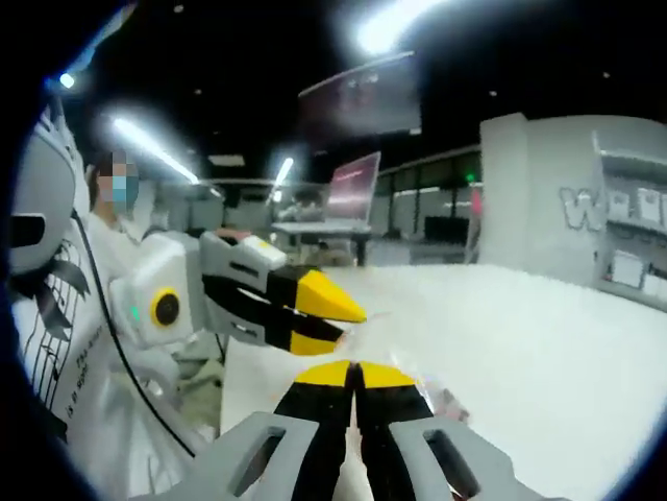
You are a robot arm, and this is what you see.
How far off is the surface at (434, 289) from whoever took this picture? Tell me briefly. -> 51.4 centimetres from the camera.
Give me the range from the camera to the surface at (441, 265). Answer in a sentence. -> It's 93.4 centimetres away.
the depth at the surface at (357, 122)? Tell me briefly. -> Around 64.8 centimetres.
